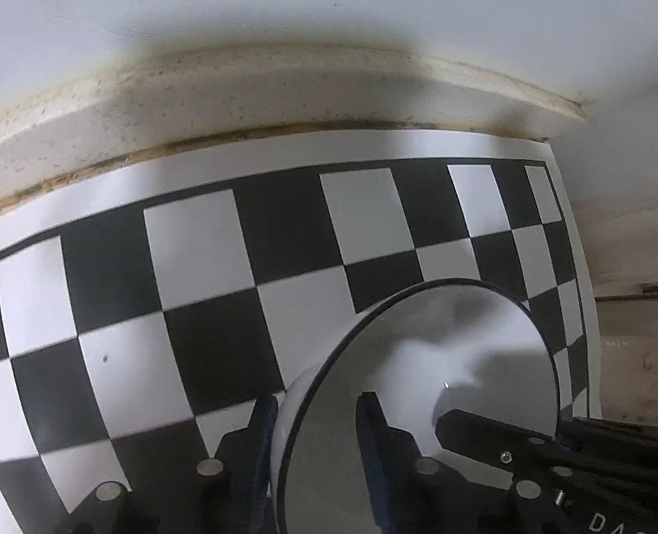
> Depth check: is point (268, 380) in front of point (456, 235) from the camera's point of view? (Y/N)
Y
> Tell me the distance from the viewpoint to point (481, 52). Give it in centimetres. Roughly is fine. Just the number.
12
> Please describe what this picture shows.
A black robotic gripper is positioned at a round white vessel with a dark rim, which rests on a black-and-white checkered surface beside a pale, stained ledge.
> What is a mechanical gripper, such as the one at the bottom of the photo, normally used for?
Grasping and moving objects.
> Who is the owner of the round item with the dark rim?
The photo does not indicate who owns it.
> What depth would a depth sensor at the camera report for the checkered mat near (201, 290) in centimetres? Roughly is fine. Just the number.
11
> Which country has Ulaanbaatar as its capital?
Ulaanbaatar is the capital of Mongolia.
